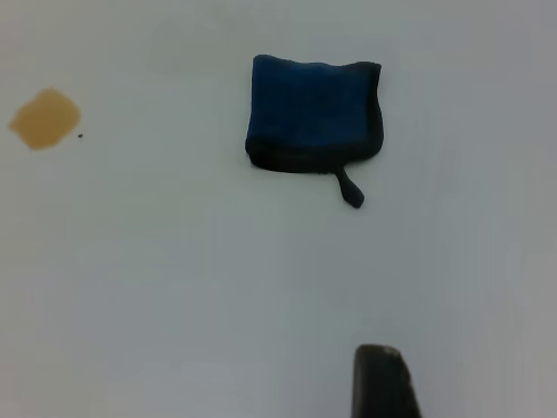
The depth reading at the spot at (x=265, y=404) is 457 mm.
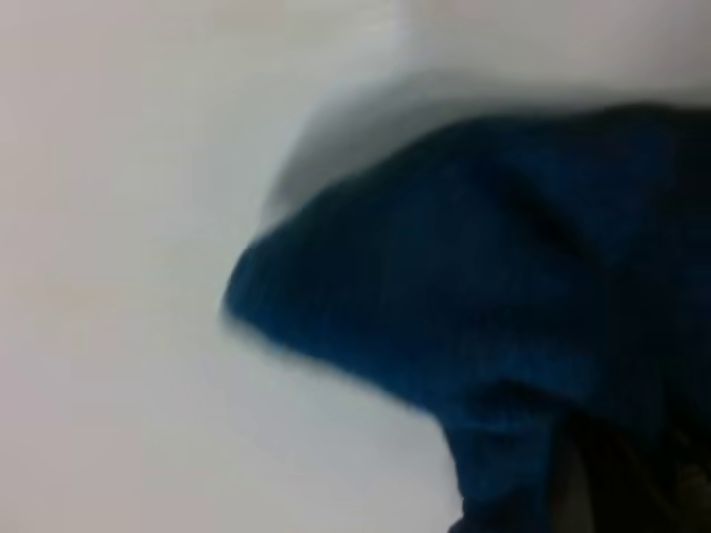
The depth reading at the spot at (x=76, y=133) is 131 mm.
